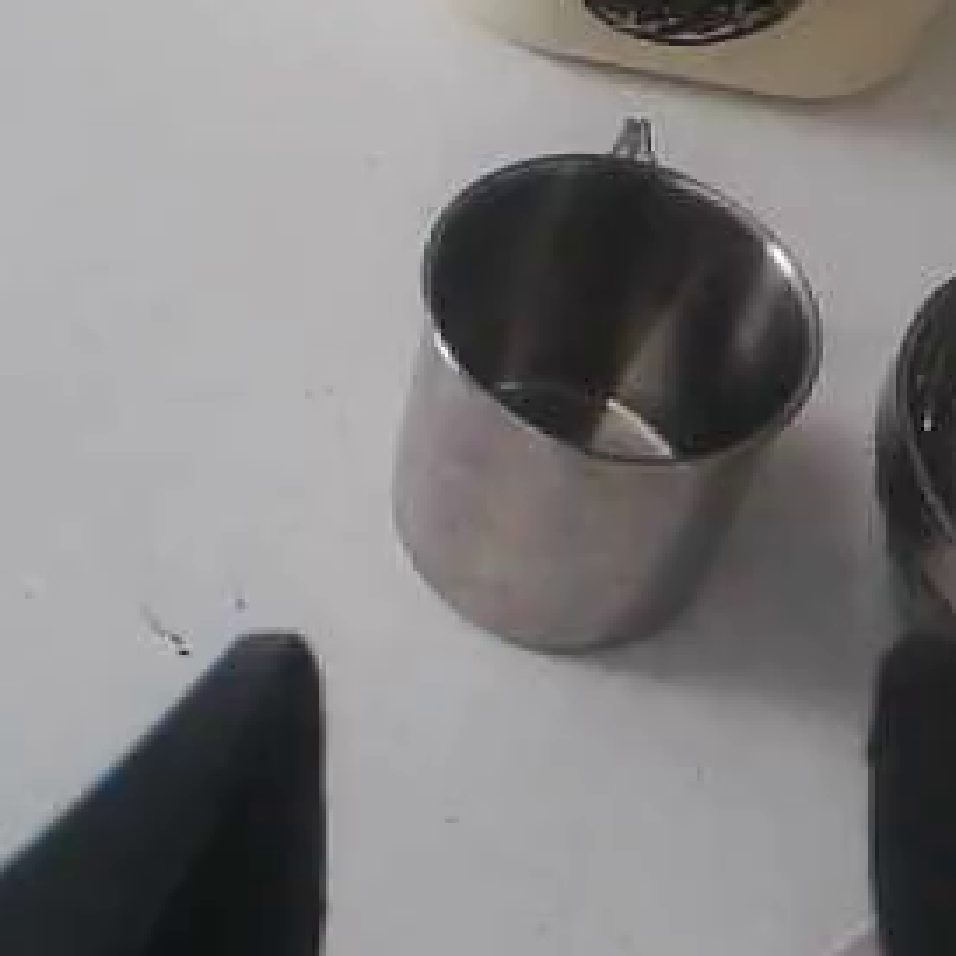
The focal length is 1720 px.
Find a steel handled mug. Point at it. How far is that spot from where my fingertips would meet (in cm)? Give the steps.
Where the fingertips would meet: at (602, 756), depth ≈ 12.0 cm
Steel handled mug: at (621, 348), depth ≈ 40.8 cm
Forward = object depth − fingertip depth = 40.8 − 12.0 = 28.8 cm
Right of the fingertips ≈ 0.8 cm
Down from the fingertips ≈ -2.0 cm
Straight-line distance = √(forward² + right² + down²) = √(28.8² + 0.8² + (-2.0)²) = 28.9 cm
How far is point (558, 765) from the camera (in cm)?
36.1
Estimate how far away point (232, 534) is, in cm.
38.2
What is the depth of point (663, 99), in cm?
51.9
